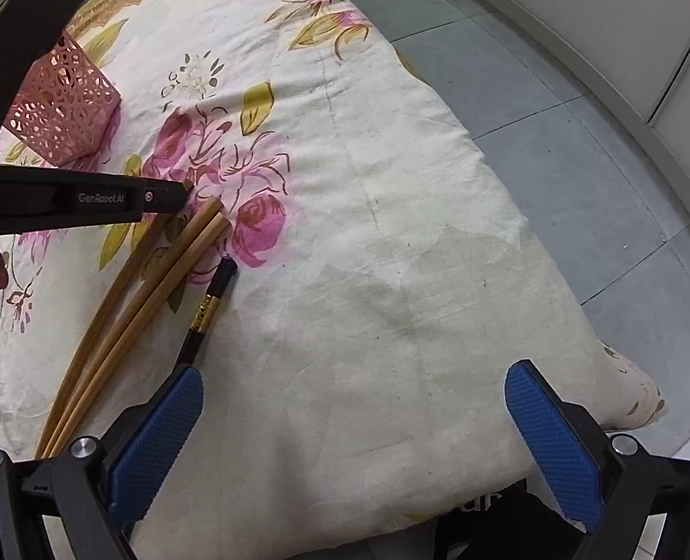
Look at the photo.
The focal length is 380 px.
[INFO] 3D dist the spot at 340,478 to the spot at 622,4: 61.4 cm
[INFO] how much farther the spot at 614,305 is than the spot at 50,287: 20.3 cm
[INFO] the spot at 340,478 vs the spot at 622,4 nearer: The spot at 340,478
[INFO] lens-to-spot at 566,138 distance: 51.1 cm
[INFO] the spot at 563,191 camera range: 48.8 cm
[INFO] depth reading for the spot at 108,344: 19.0 cm
